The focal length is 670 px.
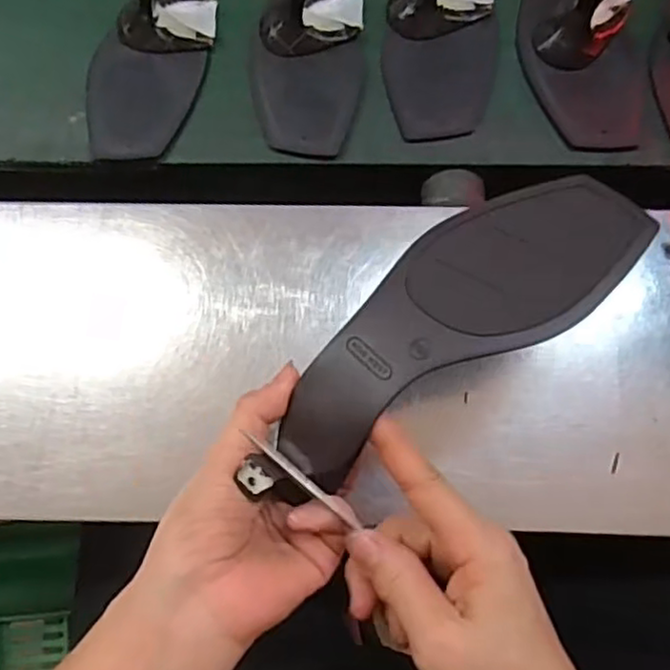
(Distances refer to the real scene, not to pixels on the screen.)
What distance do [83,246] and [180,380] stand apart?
109 millimetres

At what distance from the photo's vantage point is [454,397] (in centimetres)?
39.9

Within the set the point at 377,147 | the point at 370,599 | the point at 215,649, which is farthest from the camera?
the point at 377,147

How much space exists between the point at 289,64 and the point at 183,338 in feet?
0.696

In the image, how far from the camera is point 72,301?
1.362ft

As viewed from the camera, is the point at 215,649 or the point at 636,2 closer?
the point at 215,649

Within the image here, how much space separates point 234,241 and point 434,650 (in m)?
0.261

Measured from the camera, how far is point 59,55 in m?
0.477

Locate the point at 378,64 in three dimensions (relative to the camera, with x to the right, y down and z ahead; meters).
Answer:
(0.031, -0.189, 0.469)

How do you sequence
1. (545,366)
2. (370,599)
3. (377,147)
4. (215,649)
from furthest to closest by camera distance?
1. (377,147)
2. (545,366)
3. (370,599)
4. (215,649)

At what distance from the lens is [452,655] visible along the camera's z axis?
0.276m

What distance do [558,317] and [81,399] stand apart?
275 millimetres

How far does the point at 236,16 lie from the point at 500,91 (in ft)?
0.639

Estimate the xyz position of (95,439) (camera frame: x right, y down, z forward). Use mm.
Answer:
(-141, 62, 394)

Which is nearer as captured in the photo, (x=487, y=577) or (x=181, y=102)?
(x=487, y=577)

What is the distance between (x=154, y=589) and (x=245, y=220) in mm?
234

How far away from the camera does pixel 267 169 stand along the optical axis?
0.451 metres

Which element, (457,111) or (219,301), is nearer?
(219,301)

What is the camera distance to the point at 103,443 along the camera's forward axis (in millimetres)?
393

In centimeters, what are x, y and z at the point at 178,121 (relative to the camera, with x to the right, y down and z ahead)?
(-10.8, -14.8, 46.4)

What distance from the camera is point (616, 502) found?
388mm

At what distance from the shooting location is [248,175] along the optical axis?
1.472 ft

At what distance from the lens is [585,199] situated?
1.044ft
